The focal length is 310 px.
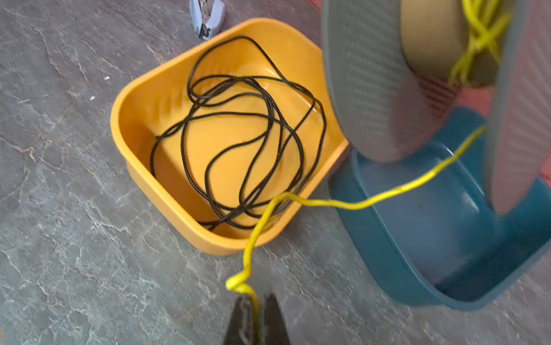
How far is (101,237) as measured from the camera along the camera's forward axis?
0.25m

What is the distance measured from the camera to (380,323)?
0.31 m

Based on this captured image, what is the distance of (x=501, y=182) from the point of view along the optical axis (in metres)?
0.13

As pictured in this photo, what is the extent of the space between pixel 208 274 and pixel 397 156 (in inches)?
6.76

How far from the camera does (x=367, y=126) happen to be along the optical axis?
17.5cm

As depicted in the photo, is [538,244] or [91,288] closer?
[91,288]

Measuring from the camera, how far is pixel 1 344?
0.20 metres

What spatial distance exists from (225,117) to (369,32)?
0.712ft

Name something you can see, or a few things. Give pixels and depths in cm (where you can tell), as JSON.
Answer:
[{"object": "small grey-blue clip", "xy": [205, 17], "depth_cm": 37.7}, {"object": "yellow tray", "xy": [176, 213], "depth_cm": 21.2}, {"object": "blue tray", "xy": [434, 266], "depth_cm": 35.5}, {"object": "cable", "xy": [349, 205]}]

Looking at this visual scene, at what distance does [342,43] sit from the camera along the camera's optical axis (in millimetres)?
136

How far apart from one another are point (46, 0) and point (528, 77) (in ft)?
1.46

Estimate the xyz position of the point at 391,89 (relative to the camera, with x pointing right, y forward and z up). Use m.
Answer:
(0.064, 0.176, 0.044)

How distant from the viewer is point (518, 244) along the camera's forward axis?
1.221 ft

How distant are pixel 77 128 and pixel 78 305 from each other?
0.14 meters

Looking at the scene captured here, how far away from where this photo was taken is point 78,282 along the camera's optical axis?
22.9cm

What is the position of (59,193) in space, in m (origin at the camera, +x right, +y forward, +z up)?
(-0.180, 0.247, -0.016)

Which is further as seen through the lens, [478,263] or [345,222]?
[478,263]

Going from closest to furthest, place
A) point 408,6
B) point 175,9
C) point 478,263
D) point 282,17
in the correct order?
point 408,6
point 478,263
point 175,9
point 282,17
